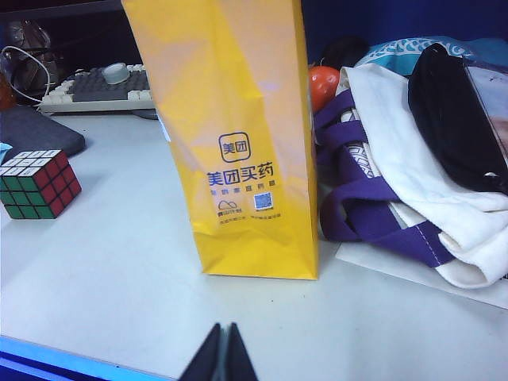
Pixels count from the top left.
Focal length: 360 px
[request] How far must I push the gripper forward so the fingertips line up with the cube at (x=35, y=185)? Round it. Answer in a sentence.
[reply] The forward offset of the cube at (x=35, y=185) from the gripper's fingertips along the gripper's axis is 26 cm.
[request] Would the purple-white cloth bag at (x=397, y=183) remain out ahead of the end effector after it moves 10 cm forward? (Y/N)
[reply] Y
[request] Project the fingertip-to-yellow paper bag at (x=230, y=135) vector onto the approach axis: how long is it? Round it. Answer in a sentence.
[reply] The forward offset of the yellow paper bag at (x=230, y=135) from the gripper's fingertips along the gripper's axis is 15 cm.
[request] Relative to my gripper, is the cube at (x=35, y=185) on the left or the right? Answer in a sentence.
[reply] To bring the tool in line with the cube at (x=35, y=185), nudge it left.
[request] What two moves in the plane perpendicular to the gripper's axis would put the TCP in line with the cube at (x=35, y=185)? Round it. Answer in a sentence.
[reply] The alignment correction needed for the cube at (x=35, y=185) in the gripper's own frame is 23 cm to the left and 12 cm down.
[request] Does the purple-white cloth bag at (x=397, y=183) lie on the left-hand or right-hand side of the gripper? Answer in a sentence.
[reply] Compared with the jaws, the purple-white cloth bag at (x=397, y=183) is off to the right.
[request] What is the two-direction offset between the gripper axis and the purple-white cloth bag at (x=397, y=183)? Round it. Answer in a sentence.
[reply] Aligning the claw with the purple-white cloth bag at (x=397, y=183) in gripper coordinates takes 12 cm to the right and 7 cm down.
